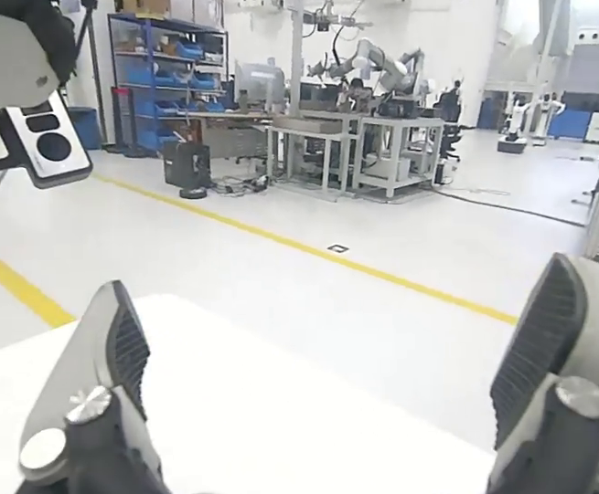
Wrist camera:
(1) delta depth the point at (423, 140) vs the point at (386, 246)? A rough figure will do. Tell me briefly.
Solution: Roughly 1.5 m farther from the camera.
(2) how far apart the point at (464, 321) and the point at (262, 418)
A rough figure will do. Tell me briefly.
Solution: Around 1.8 m.
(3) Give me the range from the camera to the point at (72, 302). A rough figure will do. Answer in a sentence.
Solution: It's roughly 2.0 m from the lens.
